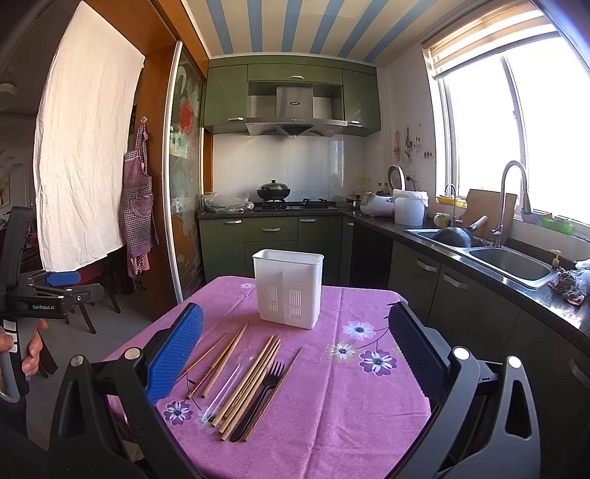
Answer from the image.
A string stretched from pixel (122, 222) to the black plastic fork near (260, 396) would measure 141 cm.
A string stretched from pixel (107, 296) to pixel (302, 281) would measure 251 cm.
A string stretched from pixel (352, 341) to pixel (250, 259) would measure 168 cm.
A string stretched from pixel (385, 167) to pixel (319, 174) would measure 74 cm.
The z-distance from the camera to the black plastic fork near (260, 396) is 29 cm.
